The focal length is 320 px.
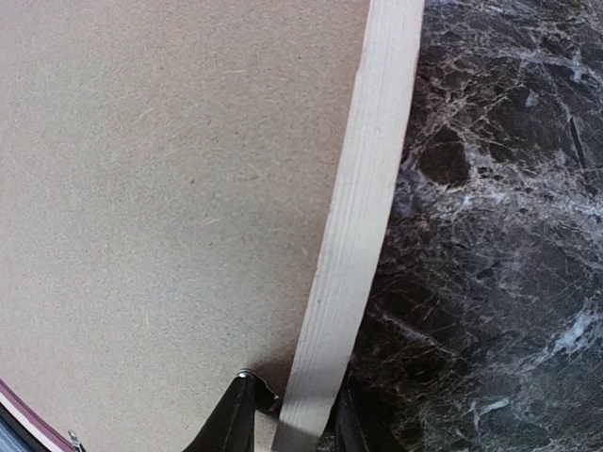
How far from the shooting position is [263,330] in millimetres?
95

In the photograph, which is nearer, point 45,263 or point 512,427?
point 512,427

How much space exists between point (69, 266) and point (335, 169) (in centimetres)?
11.2

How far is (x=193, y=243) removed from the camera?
9.7 centimetres

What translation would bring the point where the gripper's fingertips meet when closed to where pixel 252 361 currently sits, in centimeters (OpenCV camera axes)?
(-1.4, -0.9, 0.3)

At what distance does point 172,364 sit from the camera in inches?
4.06

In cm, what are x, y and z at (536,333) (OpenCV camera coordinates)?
(8.1, 3.5, 8.2)

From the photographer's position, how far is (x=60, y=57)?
0.345ft

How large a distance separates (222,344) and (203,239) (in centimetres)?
3.4

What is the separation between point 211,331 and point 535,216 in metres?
0.109

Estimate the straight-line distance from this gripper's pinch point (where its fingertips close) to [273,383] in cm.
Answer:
0.7

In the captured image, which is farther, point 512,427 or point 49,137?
point 49,137

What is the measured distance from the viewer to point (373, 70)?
0.255 feet

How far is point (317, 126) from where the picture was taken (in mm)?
86

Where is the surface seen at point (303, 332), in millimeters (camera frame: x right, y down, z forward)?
(3, 29, 85)

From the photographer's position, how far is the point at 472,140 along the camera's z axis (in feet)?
0.273

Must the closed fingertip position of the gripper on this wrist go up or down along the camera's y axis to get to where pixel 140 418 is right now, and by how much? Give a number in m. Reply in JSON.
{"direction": "down", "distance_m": 0.030}

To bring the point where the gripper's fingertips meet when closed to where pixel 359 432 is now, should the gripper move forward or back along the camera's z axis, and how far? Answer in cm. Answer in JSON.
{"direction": "back", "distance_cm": 3.2}

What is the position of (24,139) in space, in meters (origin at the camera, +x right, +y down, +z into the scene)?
(-0.130, -0.042, 0.114)

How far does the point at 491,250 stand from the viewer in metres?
0.085

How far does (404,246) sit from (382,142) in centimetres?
3.1

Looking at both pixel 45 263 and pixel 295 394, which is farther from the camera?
pixel 45 263

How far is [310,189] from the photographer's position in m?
0.088

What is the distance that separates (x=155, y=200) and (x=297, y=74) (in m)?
0.059

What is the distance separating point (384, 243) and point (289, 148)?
3.9cm
